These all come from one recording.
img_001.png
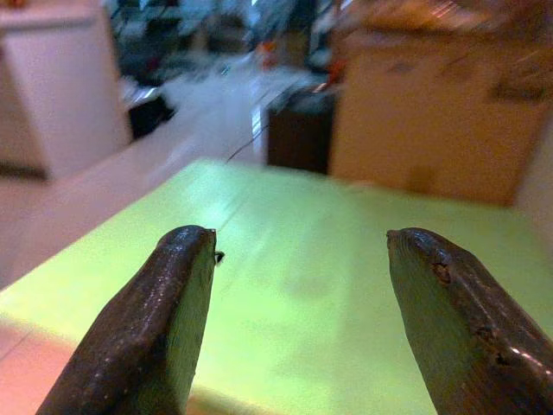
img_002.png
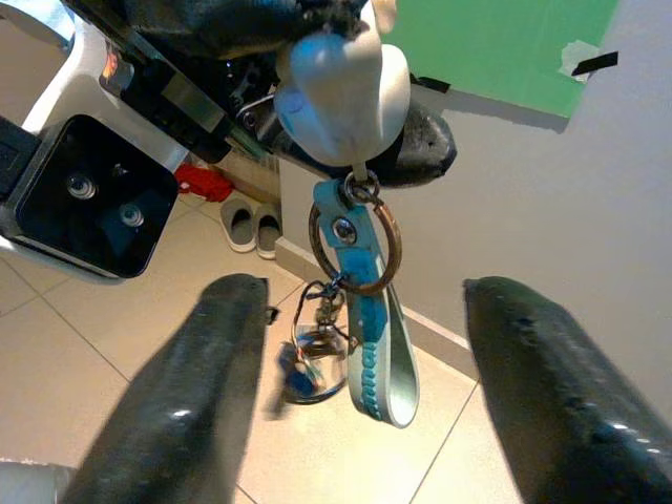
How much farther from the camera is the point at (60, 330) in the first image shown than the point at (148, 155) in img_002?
19.7 cm
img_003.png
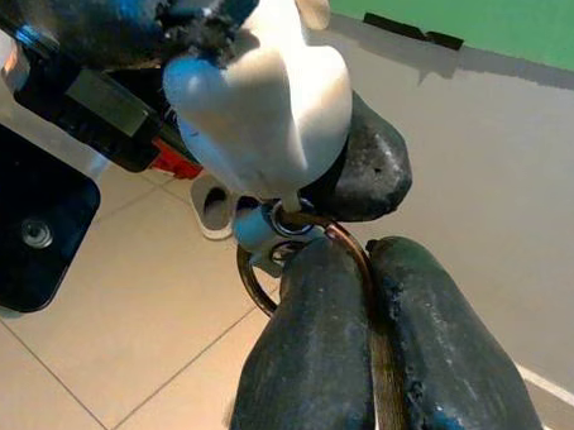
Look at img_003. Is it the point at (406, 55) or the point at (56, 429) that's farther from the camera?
the point at (56, 429)
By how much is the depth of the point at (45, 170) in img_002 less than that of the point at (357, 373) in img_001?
19.0 cm
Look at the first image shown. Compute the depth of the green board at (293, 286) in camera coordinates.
roughly 40.9 cm
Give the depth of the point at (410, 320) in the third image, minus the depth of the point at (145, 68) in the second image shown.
-5.3 cm
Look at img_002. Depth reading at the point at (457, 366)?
roughly 97.2 cm
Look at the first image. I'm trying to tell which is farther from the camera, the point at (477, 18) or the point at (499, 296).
the point at (477, 18)
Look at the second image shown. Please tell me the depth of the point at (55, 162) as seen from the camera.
roughly 12.8 cm
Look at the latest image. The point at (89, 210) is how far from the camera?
roughly 16.0 cm
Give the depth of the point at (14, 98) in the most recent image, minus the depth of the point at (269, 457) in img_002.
-71.7 cm
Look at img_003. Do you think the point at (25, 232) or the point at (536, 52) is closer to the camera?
the point at (25, 232)
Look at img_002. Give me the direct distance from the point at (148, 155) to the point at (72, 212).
roughly 3.3 cm
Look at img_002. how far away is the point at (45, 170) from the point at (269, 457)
roughly 85.4 cm
